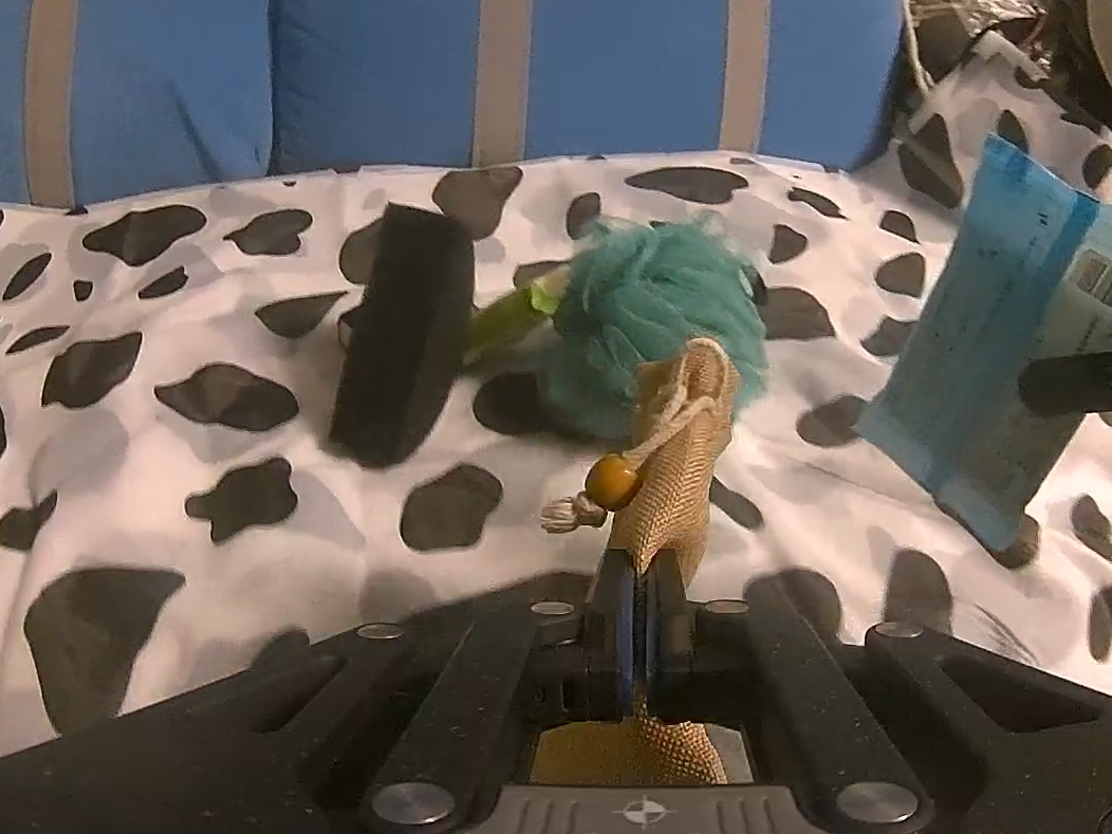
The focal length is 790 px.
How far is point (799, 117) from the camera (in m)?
0.706
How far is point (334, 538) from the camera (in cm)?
33.5
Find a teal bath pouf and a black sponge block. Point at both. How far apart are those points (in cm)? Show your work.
Teal bath pouf: pixel (660, 310), depth ≈ 37.4 cm
Black sponge block: pixel (400, 350), depth ≈ 37.8 cm
Difference across the image ≈ 13.0 cm
Depth difference = 37.8 − 37.4 = 0.4 cm
Straight-line distance = √(difference across the image² + depth difference²) = √(13.0² + 0.4²) = 13.0 cm
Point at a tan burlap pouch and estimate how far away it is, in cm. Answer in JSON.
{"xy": [674, 467], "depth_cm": 15.3}
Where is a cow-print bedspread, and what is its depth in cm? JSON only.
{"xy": [119, 487], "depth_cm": 32.5}
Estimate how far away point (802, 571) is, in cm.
36.2
